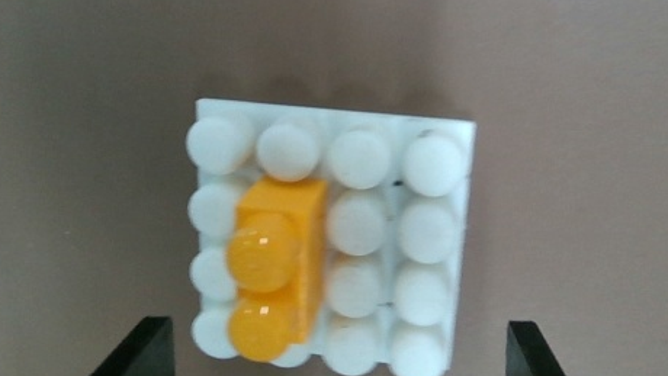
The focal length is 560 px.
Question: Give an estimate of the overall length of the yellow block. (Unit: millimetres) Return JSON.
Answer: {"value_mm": 73}

